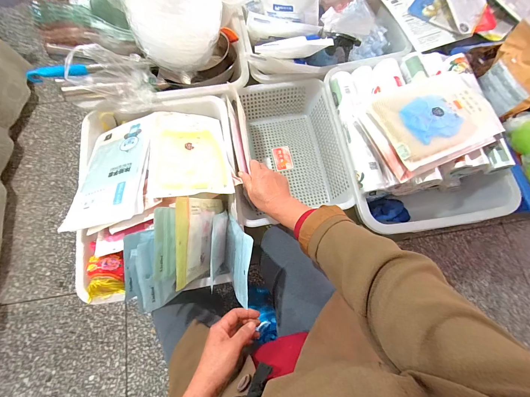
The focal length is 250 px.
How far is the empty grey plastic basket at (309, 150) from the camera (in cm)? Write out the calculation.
Endpoints: (274, 83), (274, 224)
Physical size ≈ 37.2 cm
Size in the image = 224 - 83 = 141 px
Depth = focal length · physical size / size in the image = 250 · 37.2 / 141 = 66.0 cm
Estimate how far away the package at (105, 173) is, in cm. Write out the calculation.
Endpoints: (152, 116), (59, 232)
Physical size ≈ 32.5 cm
Size in the image = √((152 - 59)² + (232 - 116)²) = 149 px
Depth = focal length · physical size / size in the image = 250 · 32.5 / 149 = 54.5 cm
